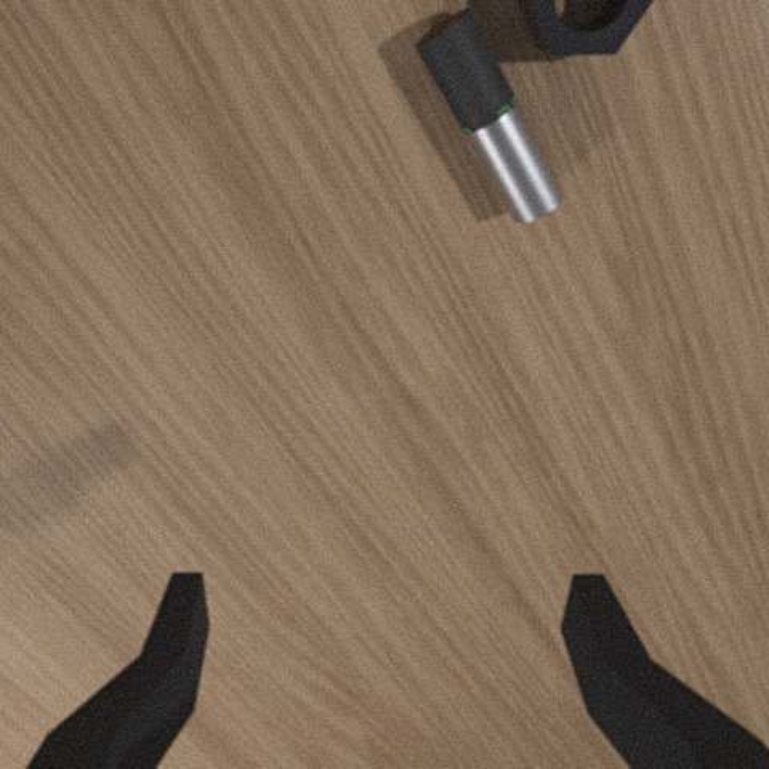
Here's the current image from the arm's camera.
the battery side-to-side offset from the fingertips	Right: 0.04 m.
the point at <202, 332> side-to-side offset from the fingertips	Left: 0.06 m.
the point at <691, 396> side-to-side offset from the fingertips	Right: 0.13 m.
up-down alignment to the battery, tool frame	Up: 0.07 m.
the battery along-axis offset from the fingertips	0.12 m.
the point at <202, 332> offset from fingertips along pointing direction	0.14 m.
